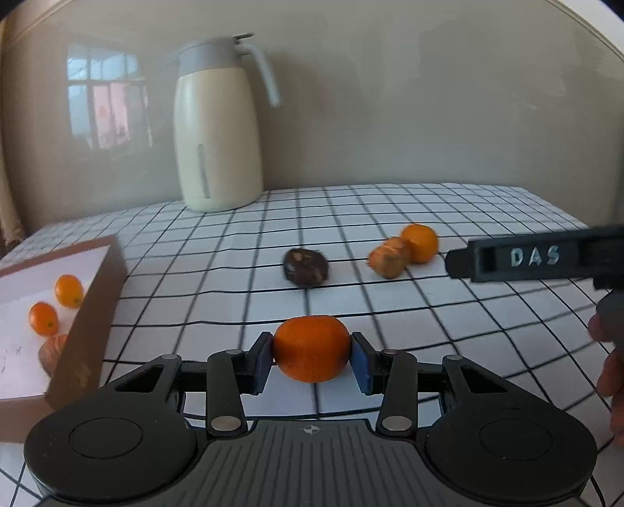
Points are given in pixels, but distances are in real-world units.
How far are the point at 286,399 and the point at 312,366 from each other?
0.124 feet

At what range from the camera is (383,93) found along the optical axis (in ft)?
1.457

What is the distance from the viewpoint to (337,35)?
1.266ft

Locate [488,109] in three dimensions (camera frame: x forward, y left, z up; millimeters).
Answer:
(457, -366, 330)

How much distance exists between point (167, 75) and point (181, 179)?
0.219 meters

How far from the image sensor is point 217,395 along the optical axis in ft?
0.237

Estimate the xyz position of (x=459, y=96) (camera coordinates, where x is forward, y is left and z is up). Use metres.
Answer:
(0.445, -0.289, 0.339)

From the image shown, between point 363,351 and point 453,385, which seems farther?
point 363,351

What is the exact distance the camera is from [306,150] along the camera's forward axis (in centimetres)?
49.0

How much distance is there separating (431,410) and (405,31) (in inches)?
22.66

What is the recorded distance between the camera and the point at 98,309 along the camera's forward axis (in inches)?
7.03

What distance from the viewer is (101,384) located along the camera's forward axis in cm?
14.8

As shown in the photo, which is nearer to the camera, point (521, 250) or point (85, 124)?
point (521, 250)

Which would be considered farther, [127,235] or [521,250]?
[127,235]

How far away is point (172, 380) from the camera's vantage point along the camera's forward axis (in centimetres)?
7.6

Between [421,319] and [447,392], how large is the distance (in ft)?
0.420

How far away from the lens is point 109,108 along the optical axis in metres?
0.400
